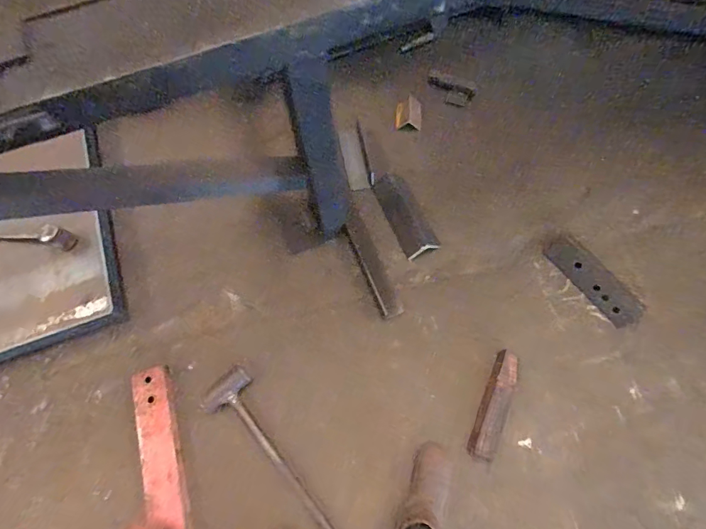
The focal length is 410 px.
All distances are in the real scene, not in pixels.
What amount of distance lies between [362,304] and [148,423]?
74.8 cm

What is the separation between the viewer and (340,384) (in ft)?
4.40

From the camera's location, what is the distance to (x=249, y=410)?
1303 millimetres

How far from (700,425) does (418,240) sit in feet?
2.93

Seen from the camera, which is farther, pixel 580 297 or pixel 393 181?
pixel 393 181

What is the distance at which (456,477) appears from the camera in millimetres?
1233

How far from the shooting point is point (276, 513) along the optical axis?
1173 mm

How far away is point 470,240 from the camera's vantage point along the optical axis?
55.37 inches

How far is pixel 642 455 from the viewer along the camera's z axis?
1.10 m

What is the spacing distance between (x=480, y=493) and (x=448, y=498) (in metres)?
0.10

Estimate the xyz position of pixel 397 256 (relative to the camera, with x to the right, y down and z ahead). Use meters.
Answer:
(0.156, -0.027, 1.431)

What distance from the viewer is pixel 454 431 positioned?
1254mm

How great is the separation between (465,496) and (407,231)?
832mm

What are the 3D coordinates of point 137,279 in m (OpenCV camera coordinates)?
(-0.725, 0.050, 1.394)

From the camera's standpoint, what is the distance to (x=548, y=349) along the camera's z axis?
1.33m

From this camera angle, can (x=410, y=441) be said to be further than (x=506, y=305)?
No

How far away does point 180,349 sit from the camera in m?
1.36

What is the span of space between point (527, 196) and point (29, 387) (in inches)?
65.97

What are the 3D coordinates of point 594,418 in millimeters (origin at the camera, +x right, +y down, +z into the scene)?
(702, 446, 1211)

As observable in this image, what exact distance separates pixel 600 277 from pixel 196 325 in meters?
1.32

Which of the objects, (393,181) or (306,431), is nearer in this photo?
(306,431)
